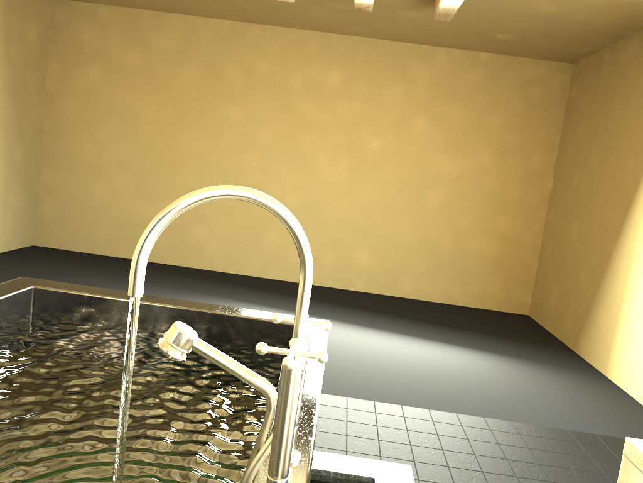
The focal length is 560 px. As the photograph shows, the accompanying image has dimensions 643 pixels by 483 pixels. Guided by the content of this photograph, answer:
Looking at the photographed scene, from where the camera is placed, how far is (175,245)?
6.11 m

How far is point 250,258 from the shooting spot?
240 inches

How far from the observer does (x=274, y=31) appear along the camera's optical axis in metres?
5.82

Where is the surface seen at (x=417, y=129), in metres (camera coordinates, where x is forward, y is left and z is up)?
(5.85, -1.01, 1.08)

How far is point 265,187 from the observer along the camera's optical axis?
5.99 m

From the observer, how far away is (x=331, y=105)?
587 centimetres

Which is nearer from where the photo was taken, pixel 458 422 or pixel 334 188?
pixel 458 422

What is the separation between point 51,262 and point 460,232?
4.18 meters

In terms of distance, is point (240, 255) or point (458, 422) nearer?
point (458, 422)

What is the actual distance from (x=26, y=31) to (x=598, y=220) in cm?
565

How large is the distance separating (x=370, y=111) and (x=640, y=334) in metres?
3.29

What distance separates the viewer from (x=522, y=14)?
14.4ft

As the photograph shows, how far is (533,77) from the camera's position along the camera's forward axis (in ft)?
18.8

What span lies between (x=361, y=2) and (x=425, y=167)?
219 cm

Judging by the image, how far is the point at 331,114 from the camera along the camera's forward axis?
19.3ft

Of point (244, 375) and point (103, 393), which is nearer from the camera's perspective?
point (244, 375)

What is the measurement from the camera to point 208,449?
1.17 metres

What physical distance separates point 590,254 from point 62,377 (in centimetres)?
444

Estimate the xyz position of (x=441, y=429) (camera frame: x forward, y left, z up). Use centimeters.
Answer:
(289, -63, -102)

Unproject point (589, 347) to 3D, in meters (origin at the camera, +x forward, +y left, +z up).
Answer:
(4.52, -2.18, -0.93)

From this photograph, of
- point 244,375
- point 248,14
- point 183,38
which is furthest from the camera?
point 183,38

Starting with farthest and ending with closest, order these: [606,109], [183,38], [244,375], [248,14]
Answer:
[183,38] > [248,14] > [606,109] > [244,375]

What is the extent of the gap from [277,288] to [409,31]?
2.82m
